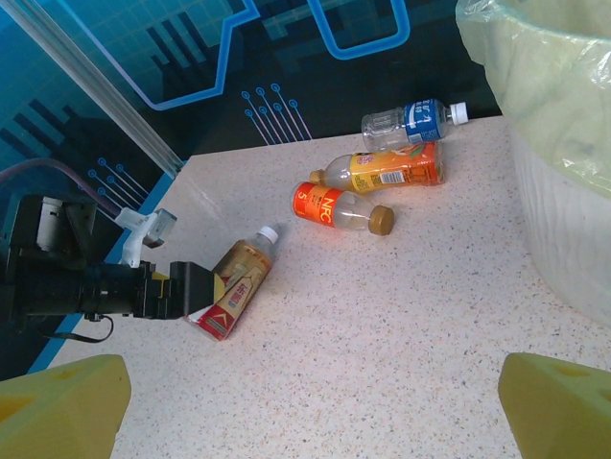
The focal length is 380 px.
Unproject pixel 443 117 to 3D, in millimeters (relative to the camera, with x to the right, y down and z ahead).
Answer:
(208, -168, 563)

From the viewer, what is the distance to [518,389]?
8.6 cm

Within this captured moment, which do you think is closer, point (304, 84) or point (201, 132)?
point (304, 84)

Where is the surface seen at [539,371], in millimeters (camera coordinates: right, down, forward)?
(50, 30, 78)

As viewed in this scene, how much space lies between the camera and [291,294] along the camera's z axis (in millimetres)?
543

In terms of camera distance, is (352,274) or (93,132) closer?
(352,274)

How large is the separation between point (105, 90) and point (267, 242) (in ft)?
1.84

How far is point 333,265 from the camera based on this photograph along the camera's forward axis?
54.1 centimetres

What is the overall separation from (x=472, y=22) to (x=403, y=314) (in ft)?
1.04

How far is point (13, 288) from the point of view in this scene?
1.104ft

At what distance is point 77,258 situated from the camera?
1.229 ft

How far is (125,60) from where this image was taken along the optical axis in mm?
767

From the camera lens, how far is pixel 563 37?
17.5 cm

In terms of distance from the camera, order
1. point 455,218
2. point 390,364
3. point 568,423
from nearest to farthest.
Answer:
point 568,423 → point 390,364 → point 455,218

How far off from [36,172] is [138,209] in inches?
9.06

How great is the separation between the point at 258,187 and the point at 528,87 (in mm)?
576

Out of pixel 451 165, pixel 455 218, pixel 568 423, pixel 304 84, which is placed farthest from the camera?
pixel 304 84

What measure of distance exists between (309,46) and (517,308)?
0.49 meters

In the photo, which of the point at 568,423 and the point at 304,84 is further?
the point at 304,84

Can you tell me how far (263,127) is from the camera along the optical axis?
0.79 meters

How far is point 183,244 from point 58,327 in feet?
1.06

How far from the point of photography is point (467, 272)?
44.3 centimetres

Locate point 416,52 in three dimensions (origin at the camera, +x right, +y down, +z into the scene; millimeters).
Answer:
(165, -262, 553)
